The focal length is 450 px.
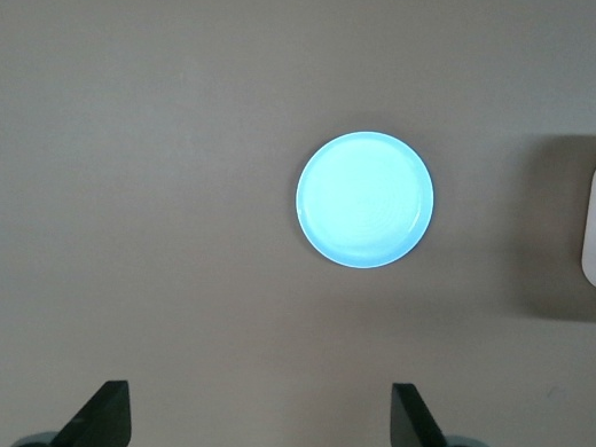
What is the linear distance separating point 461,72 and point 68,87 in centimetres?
54.3

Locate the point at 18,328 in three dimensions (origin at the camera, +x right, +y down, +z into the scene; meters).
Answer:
(-0.429, 0.161, 0.661)

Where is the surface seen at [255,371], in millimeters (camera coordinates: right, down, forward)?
(-64, 222, 653)

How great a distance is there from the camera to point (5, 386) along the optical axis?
671mm

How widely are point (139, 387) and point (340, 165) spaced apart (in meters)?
0.450

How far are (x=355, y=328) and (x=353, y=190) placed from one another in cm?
19.9

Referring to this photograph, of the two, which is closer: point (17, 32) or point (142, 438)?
point (17, 32)

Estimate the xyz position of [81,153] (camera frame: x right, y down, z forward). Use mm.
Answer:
(-311, -101, 632)

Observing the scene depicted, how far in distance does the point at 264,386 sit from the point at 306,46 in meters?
0.490

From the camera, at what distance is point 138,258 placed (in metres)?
0.644

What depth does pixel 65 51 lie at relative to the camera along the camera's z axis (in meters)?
0.620

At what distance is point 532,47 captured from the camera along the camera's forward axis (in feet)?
1.956

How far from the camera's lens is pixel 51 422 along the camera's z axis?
0.674 metres

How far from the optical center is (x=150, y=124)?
2.050 feet

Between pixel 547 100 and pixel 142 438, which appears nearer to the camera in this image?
pixel 547 100

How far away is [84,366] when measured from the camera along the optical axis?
0.663 metres

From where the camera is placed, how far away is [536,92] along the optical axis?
0.601 m

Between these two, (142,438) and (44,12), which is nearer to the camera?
(44,12)

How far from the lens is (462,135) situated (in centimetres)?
61.0

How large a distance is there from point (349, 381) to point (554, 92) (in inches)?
19.22

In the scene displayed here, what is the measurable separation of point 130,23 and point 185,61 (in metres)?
0.092
